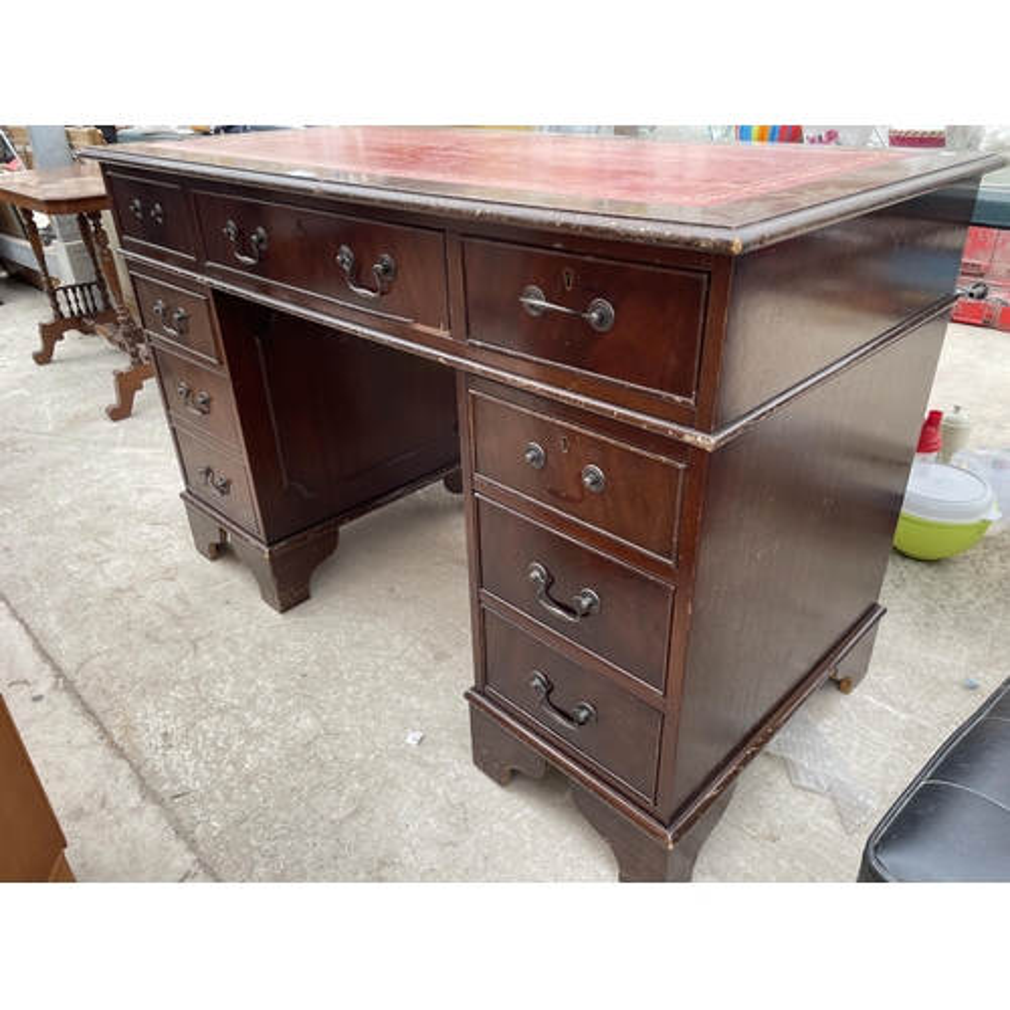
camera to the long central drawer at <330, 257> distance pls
about 1.36 m

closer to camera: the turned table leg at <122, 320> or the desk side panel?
the desk side panel

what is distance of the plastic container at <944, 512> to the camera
about 1.86 m

